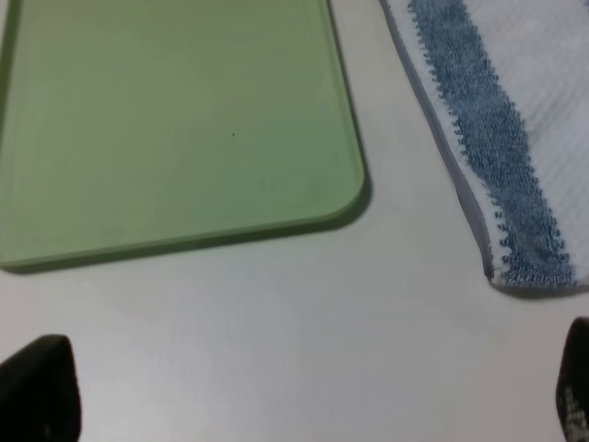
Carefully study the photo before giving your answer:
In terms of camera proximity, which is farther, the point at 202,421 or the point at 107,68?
the point at 107,68

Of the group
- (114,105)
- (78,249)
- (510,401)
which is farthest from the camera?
(114,105)

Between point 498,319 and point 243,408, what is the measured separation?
157 millimetres

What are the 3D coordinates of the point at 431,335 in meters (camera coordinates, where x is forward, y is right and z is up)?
(0.367, 0.081, -0.067)

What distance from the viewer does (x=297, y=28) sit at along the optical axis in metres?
0.50

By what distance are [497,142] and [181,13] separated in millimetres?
277

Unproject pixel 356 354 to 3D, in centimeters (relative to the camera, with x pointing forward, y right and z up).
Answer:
(36.4, 3.6, -7.8)

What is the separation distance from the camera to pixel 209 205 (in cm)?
42.0

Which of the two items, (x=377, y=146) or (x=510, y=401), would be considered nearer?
(x=510, y=401)

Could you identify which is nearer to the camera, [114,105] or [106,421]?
[106,421]

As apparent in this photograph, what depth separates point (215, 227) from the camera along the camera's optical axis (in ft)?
1.35

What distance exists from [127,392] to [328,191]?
0.18 metres

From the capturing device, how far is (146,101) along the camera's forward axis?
473mm

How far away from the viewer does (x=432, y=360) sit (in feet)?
1.18

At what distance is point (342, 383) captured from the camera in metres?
0.36

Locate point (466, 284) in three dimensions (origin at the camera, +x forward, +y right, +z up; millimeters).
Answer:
(382, 105, -39)

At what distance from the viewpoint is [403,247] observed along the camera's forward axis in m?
0.40

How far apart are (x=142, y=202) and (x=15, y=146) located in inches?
4.43

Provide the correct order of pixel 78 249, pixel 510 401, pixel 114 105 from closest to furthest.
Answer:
1. pixel 510 401
2. pixel 78 249
3. pixel 114 105

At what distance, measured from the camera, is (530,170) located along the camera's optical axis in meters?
0.41

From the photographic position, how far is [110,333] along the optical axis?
0.38 metres

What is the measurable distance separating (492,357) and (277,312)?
0.13m

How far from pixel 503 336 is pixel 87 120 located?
0.33 m
